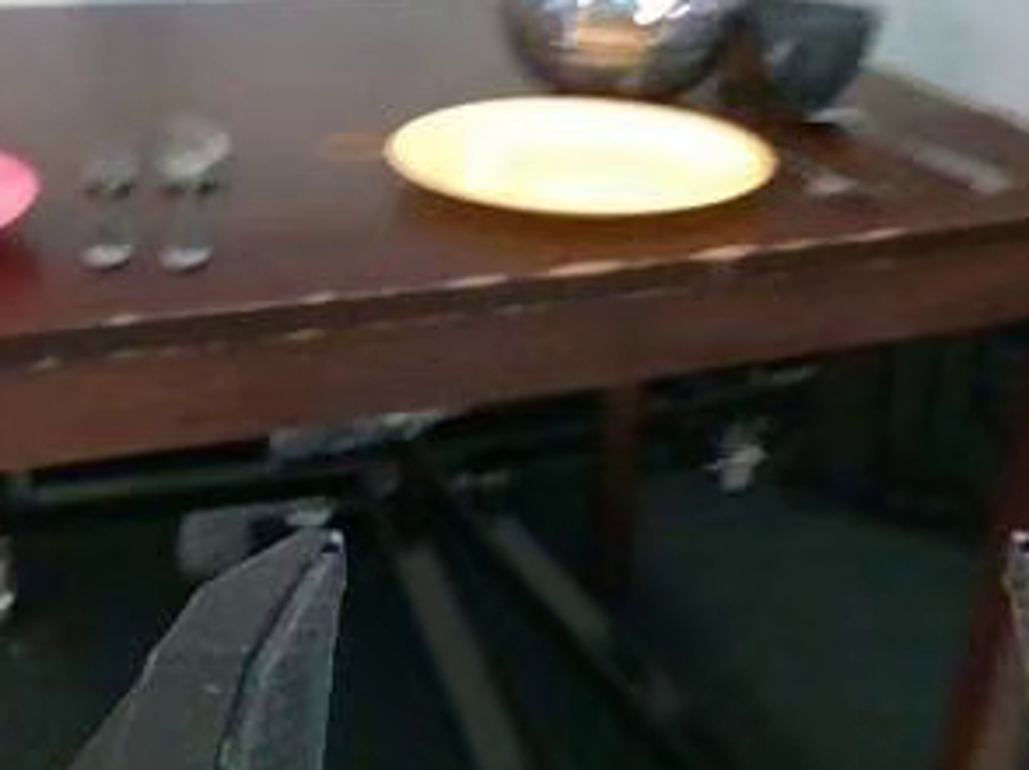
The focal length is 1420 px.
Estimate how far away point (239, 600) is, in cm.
9.3
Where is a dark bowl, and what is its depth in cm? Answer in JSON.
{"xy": [617, 29], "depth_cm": 85.5}
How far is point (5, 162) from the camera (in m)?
0.67
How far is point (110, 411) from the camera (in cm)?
56.8
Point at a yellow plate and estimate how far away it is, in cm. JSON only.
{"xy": [509, 152], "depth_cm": 74.3}
